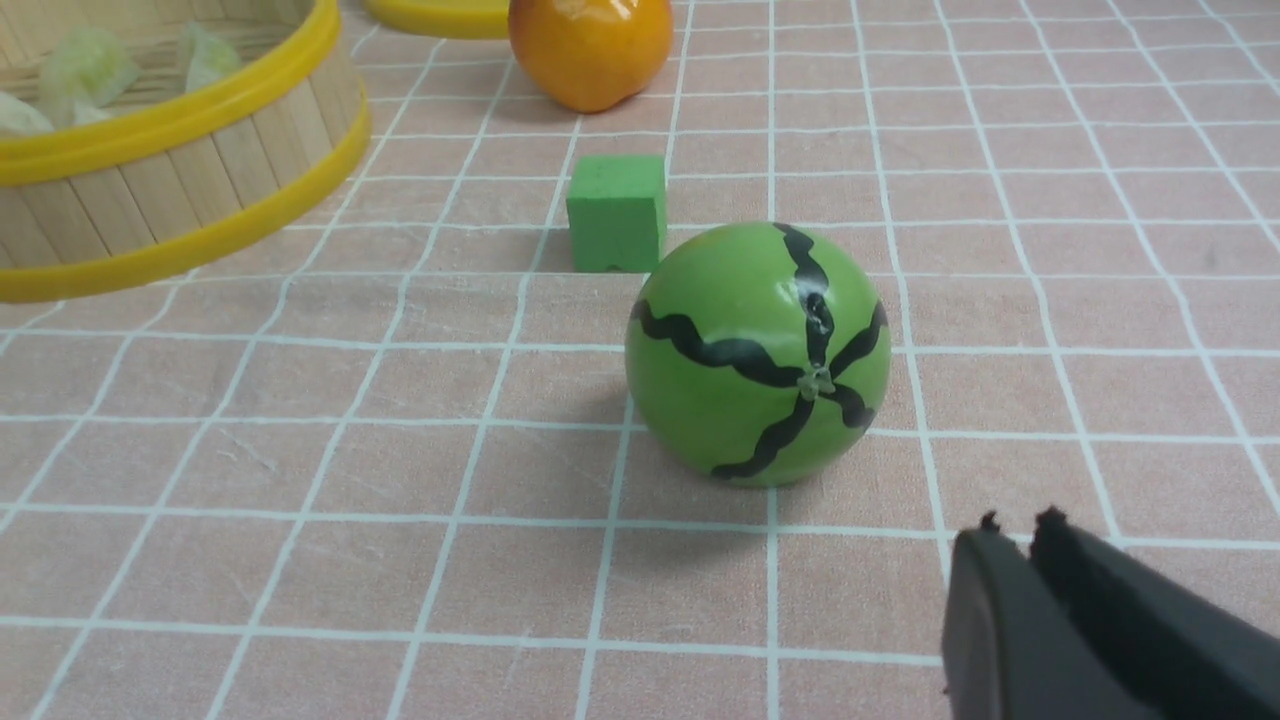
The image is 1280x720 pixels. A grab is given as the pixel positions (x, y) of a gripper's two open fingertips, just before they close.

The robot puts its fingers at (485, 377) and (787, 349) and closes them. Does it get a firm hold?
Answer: No

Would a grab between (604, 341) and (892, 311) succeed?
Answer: Yes

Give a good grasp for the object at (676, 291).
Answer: [[606, 342], [916, 365]]

